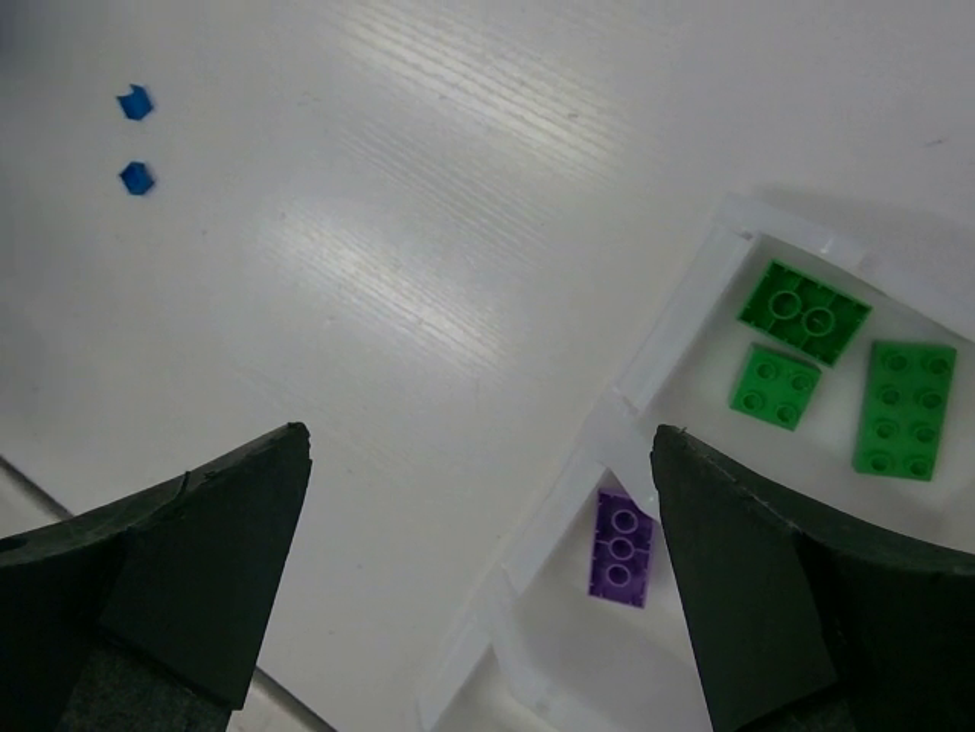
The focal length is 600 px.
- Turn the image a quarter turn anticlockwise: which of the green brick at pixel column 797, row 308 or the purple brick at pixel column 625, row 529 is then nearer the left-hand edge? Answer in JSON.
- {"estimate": "the green brick"}
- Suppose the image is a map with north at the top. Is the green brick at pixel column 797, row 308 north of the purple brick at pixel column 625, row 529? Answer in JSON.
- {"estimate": "yes"}
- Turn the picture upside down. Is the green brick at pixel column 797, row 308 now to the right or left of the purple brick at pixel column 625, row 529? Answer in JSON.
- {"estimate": "left"}
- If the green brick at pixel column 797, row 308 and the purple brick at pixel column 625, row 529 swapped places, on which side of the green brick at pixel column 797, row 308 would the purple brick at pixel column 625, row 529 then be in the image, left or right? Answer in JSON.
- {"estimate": "right"}
